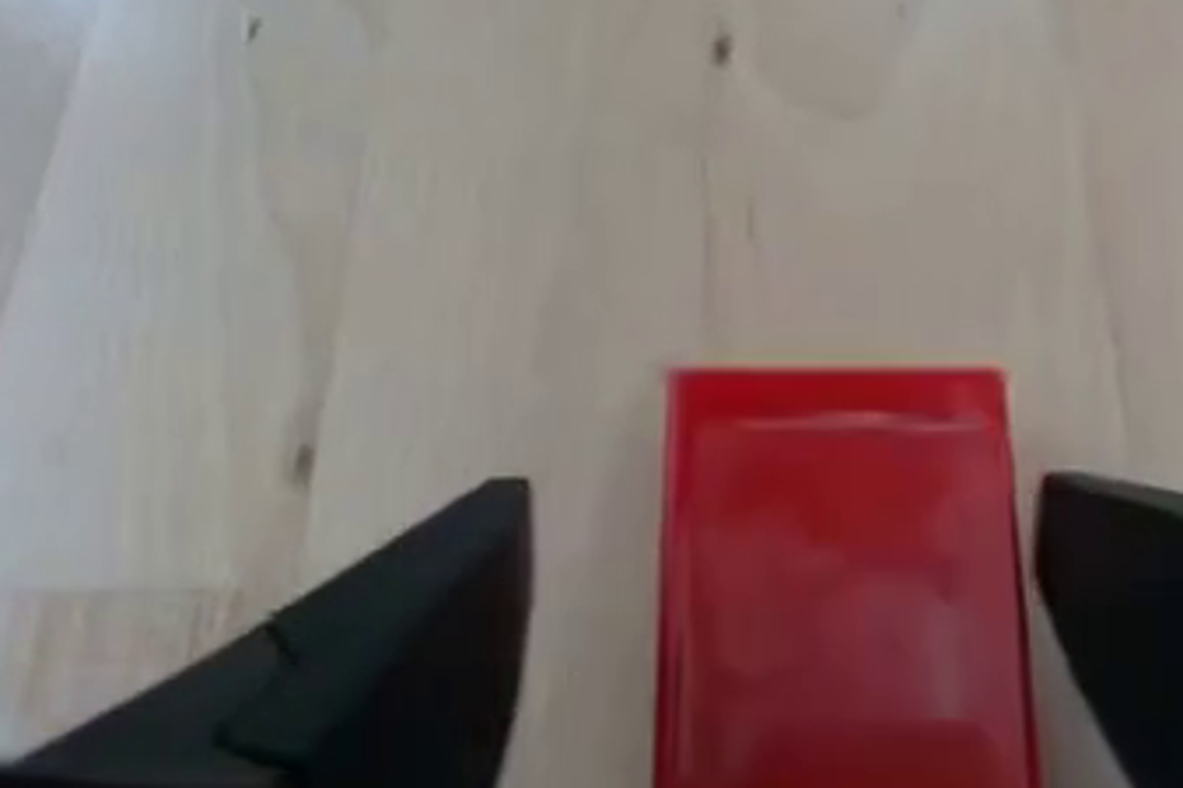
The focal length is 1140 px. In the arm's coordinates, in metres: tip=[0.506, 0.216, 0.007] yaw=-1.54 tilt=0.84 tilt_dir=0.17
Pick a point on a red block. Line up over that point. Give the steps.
Red block: at (841, 639)
Where the gripper would land: (804, 530)
Offset right in the picture ≈ 0.003 m
Offset up in the picture ≈ -0.010 m
Picture right, in the arm's axes = (cos(yaw), sin(yaw)) = (cos(-1.54), sin(-1.54)) = (0.031, -1.000)
Picture up, in the arm's axes = (-sin(yaw), cos(yaw)) = (1.000, 0.031)
Move = offset right × picture right + offset up × picture up = 0.003 × (0.031, -1.000) + (-0.010) × (1.000, 0.031) = (-0.010, -0.003) m
Goal = tip + move = (0.506, 0.216) + (-0.010, -0.003) = (0.496, 0.213) m
Distance to move = √((-0.010)² + (-0.003)²) = 0.010 m
Already lined up (within 0.02 m)? 0.010 < 0.02, so yes
